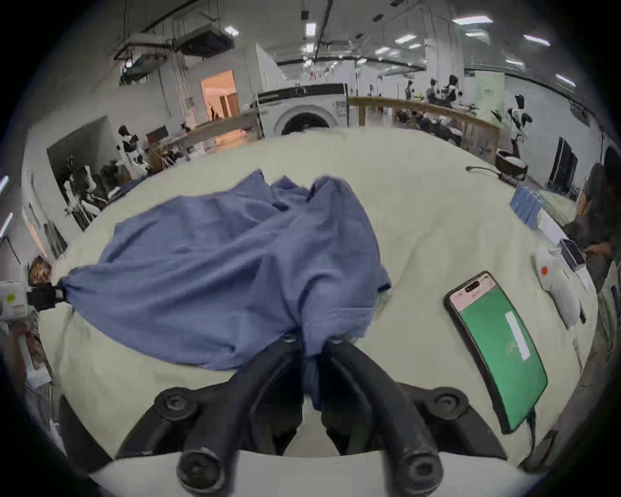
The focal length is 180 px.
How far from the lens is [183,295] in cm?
18.3

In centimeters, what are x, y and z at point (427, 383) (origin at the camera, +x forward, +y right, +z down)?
(9.4, 8.7, 10.1)

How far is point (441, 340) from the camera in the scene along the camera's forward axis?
0.11 m

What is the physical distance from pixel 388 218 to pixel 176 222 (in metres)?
0.41

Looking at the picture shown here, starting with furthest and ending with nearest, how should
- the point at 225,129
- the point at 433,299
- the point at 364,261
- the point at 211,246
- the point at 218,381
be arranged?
the point at 225,129 > the point at 211,246 > the point at 364,261 > the point at 433,299 > the point at 218,381

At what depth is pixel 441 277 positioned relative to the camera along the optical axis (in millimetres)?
154

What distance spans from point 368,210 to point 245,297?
0.19m

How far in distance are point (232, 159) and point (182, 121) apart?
5.94m

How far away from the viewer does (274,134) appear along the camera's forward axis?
1116 mm

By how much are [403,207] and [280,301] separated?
208 millimetres

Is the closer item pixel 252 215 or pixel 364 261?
pixel 364 261

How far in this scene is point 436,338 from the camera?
117mm

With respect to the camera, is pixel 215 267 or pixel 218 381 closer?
pixel 218 381

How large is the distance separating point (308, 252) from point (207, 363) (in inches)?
6.38

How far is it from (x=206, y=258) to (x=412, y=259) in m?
0.25

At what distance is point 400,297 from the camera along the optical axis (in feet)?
0.49

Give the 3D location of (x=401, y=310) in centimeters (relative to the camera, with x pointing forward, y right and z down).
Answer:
(14.0, 7.8, 5.3)

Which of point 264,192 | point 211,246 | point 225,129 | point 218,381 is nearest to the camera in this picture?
point 218,381

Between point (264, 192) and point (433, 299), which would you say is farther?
point (264, 192)

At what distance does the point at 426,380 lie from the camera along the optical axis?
0.10 m

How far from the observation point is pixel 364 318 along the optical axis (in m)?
0.16

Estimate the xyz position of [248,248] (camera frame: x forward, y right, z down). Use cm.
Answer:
(20.9, -7.3, 0.0)

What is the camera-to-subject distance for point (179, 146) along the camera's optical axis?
1.21 meters
